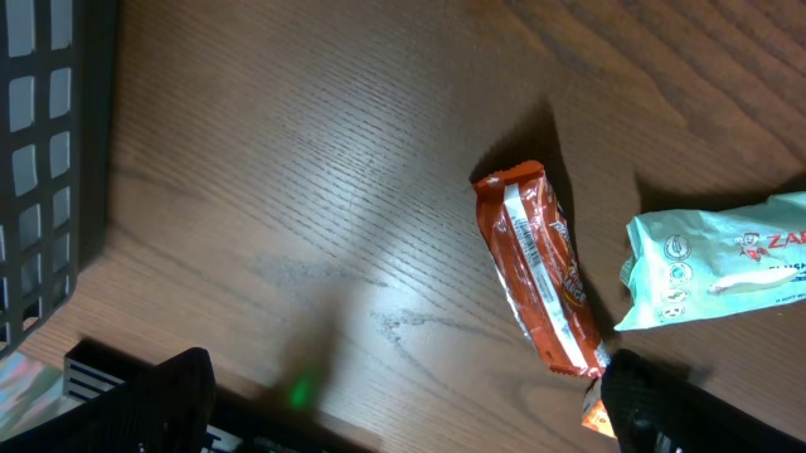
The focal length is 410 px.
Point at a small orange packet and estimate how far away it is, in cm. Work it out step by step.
Position in the image: (522, 220)
Edge pixels: (506, 291), (576, 263)
Size in the image = √((576 - 506)² + (291 - 263)²) = 75 px
Actual size ≈ 4.6 cm
Distance = focal length · actual size / size in the image = 410 · 4.6 / 75 = 25.1 cm
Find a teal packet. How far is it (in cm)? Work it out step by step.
Position in the image: (714, 266)
Edge pixels: (703, 212), (718, 316)
Size in the image = √((718 - 703)² + (316 - 212)²) = 105 px
Actual size ≈ 6.0 cm
Distance = focal length · actual size / size in the image = 410 · 6.0 / 105 = 23.4 cm
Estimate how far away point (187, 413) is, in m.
0.09
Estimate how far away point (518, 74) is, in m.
0.23
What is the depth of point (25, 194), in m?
0.21
